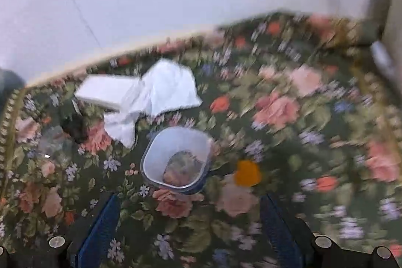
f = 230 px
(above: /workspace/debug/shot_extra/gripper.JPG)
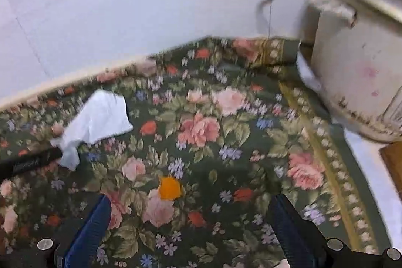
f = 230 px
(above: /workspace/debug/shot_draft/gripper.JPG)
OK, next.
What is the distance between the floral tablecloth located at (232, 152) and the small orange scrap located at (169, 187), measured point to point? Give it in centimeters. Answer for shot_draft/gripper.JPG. About 9 centimeters.
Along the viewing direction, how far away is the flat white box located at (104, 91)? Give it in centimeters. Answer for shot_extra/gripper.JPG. It's about 34 centimeters away.
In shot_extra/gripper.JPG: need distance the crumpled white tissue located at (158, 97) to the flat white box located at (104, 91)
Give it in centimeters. I get 10 centimeters.
